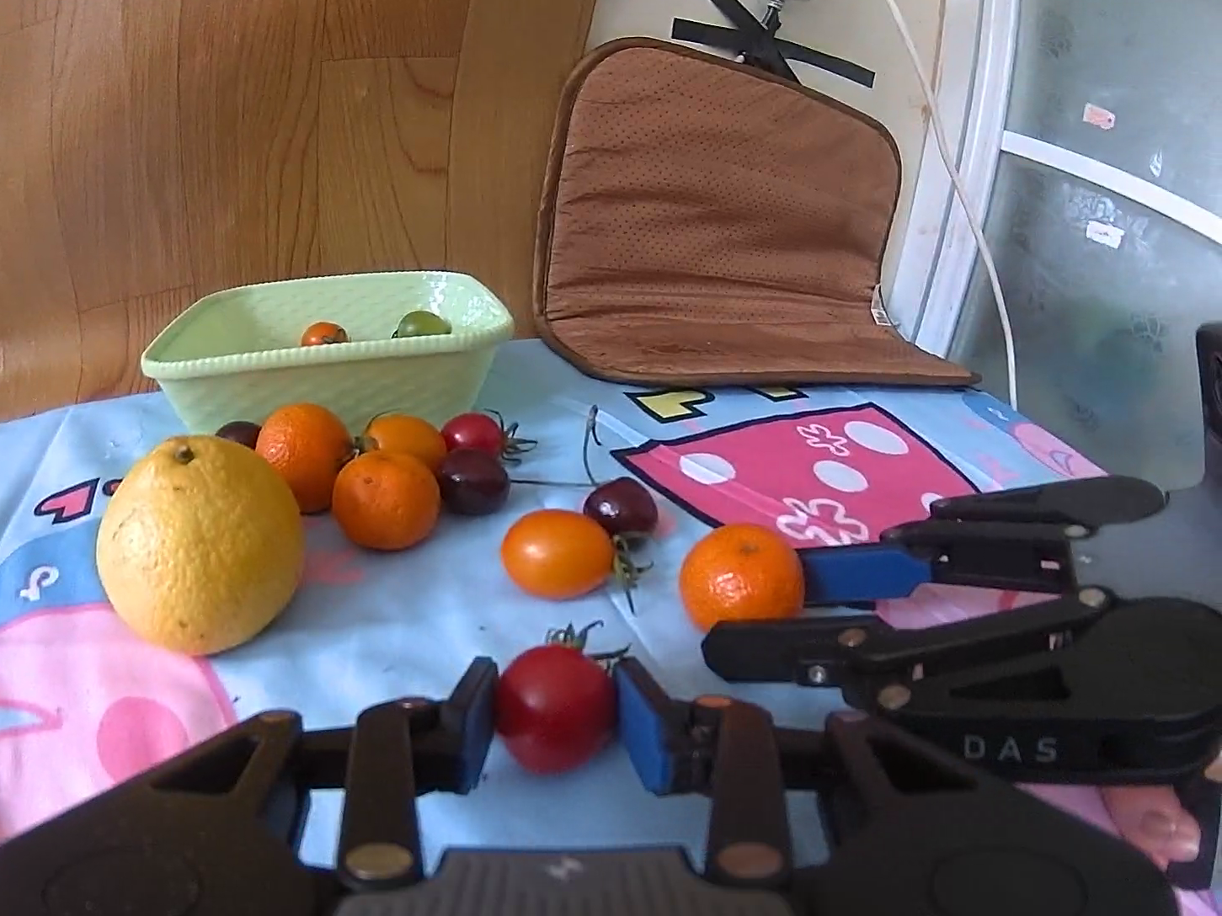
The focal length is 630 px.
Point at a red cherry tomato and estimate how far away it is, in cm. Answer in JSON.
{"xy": [555, 707], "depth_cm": 13.3}
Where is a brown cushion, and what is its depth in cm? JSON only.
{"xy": [717, 219], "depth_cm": 45.0}
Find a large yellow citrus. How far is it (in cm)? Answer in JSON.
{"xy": [200, 543], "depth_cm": 14.1}
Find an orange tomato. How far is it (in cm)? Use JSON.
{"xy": [557, 553], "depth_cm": 18.9}
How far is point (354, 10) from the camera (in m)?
0.262
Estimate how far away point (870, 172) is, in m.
0.479
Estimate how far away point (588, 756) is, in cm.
13.9
